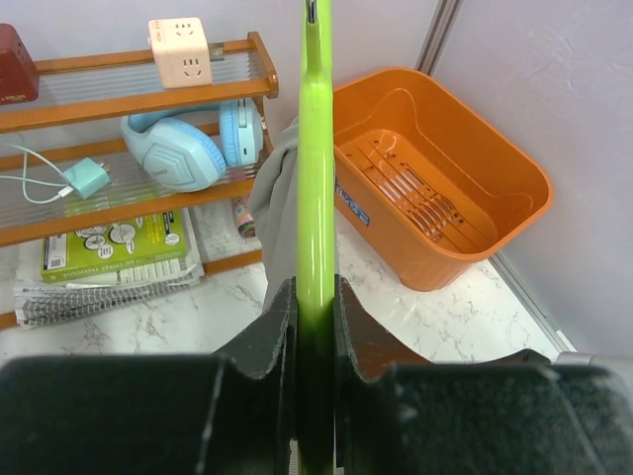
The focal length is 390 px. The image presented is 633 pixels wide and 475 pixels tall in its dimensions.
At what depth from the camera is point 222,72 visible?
47.6 centimetres

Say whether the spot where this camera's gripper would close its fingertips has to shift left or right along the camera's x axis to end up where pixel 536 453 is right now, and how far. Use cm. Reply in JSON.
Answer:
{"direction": "right", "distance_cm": 1.8}

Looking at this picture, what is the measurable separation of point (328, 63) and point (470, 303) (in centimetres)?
62.9

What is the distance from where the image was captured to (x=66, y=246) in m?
0.569

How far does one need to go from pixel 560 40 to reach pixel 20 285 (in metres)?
0.845

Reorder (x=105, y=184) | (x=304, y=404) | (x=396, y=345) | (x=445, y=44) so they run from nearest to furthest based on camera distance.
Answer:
1. (x=396, y=345)
2. (x=304, y=404)
3. (x=105, y=184)
4. (x=445, y=44)

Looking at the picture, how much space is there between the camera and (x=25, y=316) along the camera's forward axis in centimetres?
53.5

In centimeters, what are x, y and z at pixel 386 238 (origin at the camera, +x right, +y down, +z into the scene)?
(10.4, 0.0, 63.2)

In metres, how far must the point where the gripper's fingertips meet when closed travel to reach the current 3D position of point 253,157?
0.392

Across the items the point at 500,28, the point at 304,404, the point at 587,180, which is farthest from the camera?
the point at 500,28

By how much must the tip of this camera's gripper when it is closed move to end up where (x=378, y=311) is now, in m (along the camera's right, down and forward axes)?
(0.096, 0.102, 0.501)

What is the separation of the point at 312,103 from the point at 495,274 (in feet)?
2.233

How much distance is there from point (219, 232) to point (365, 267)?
26.8 cm

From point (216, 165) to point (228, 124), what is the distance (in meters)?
0.055

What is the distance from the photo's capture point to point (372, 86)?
2.391 feet

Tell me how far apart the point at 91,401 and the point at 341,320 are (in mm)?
74

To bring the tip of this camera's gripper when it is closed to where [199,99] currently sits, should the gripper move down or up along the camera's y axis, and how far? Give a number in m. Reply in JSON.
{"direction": "up", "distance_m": 0.179}

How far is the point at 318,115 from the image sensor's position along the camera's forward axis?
4.96 inches

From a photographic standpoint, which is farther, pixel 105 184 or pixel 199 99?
pixel 105 184

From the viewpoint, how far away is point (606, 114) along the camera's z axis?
1.731 feet

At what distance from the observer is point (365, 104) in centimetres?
75.7

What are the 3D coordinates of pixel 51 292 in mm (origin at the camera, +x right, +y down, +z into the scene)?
(-384, 76, 544)

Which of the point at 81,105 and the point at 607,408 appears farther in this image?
the point at 81,105

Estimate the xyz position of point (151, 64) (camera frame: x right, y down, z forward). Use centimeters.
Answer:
(-21.1, -21.5, 47.5)

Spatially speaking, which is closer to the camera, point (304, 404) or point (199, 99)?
point (304, 404)

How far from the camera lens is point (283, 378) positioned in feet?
0.245

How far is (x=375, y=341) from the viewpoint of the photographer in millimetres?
86
